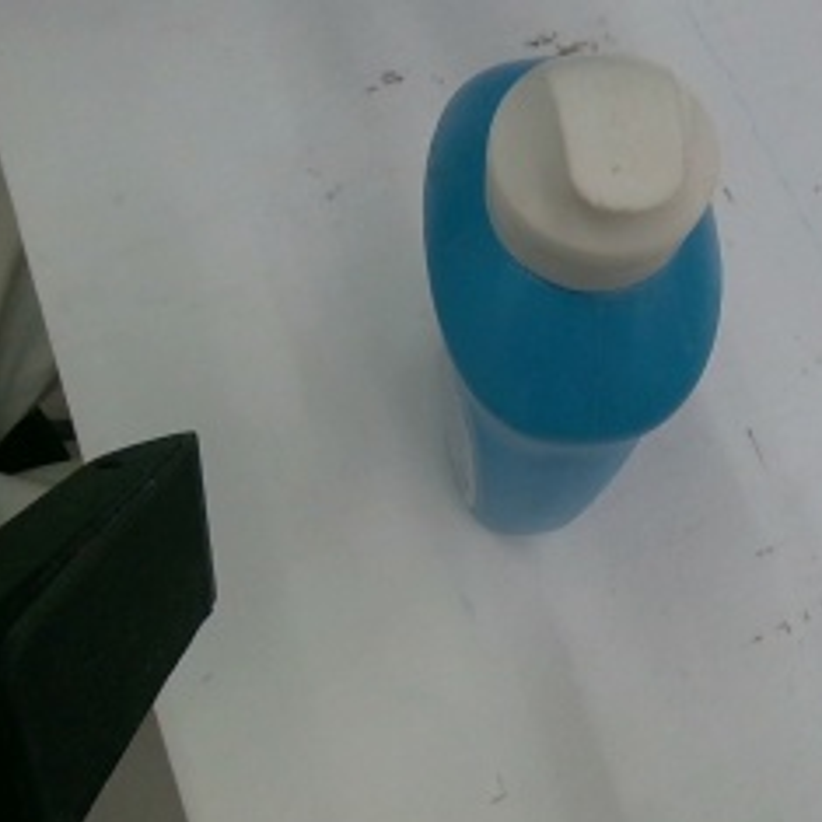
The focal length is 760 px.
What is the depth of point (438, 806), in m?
0.258
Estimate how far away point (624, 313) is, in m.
0.119
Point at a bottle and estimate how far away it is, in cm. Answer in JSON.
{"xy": [568, 229], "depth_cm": 10.0}
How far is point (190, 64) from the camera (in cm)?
32.1
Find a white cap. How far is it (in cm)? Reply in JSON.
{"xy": [599, 169], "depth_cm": 9.4}
